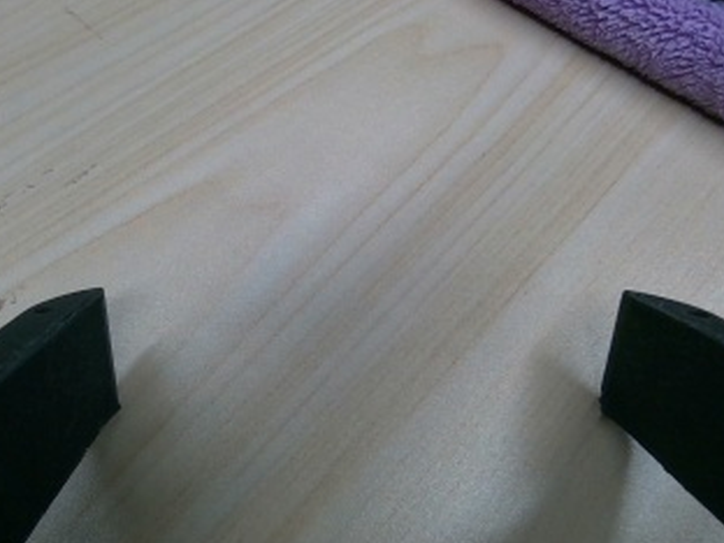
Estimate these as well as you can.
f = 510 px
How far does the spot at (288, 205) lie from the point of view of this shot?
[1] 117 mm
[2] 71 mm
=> [1] 117 mm
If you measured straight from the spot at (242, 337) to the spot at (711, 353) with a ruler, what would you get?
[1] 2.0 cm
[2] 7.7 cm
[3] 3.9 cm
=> [2] 7.7 cm
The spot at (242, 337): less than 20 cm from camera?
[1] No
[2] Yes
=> [2] Yes
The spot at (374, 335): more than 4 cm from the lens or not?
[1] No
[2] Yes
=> [2] Yes
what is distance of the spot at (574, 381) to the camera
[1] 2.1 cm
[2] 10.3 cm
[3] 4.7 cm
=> [2] 10.3 cm
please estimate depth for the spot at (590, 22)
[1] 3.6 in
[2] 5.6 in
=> [2] 5.6 in
